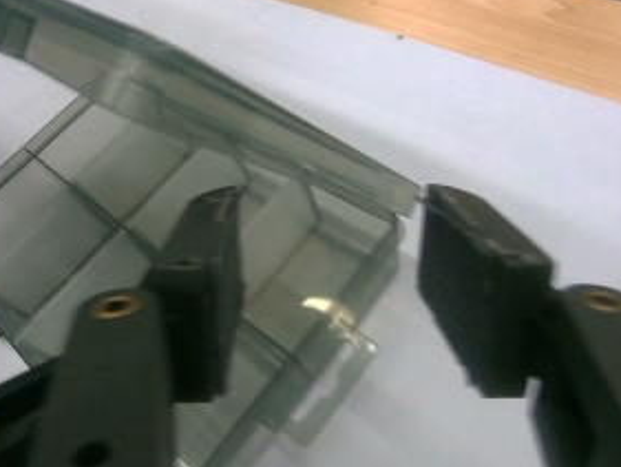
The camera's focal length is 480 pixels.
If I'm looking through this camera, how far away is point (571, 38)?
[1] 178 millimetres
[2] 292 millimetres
2
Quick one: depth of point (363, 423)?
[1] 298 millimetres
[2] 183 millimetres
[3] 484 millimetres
2
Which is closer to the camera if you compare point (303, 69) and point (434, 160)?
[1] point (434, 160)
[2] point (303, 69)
1
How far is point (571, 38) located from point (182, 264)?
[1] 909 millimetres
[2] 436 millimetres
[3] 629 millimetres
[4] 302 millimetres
4
